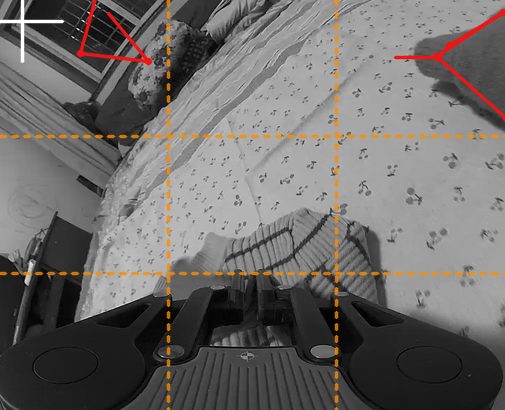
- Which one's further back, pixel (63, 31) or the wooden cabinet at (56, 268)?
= pixel (63, 31)
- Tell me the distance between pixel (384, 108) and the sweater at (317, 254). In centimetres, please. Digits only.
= 17.0
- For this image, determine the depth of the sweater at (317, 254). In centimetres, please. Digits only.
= 19.5
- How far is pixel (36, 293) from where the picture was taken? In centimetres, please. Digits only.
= 95.2
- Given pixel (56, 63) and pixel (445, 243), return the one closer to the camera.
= pixel (445, 243)
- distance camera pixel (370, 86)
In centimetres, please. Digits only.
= 26.1
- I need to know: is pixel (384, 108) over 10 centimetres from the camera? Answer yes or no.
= Yes.
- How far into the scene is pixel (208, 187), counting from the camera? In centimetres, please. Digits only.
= 41.5
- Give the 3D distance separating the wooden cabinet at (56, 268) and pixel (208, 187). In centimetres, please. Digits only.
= 129.0
